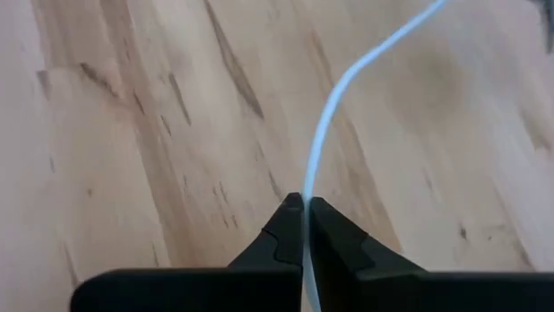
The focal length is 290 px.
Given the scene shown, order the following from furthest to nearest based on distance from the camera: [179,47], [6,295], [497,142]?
[497,142] → [179,47] → [6,295]

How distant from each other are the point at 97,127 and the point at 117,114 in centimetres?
1.4

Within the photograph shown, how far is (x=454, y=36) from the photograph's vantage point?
231 millimetres

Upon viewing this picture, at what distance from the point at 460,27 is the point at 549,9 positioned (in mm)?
99

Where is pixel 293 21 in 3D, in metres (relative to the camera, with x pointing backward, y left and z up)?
(-0.207, -0.012, 0.096)

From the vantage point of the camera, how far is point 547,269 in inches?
7.84

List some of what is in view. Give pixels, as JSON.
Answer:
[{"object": "single white cord", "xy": [307, 187]}]

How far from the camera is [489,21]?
0.24 meters

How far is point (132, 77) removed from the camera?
178mm

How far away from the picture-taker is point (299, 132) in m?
0.19

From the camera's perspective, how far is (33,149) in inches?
6.28

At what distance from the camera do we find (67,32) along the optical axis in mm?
177

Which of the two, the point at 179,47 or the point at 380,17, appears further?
the point at 380,17

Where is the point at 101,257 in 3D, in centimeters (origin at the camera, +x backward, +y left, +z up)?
(-15.3, 9.3, -5.4)

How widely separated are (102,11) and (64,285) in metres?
0.16

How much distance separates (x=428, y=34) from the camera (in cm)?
22.6

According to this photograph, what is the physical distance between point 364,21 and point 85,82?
0.638 ft

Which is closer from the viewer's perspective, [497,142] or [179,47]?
[179,47]
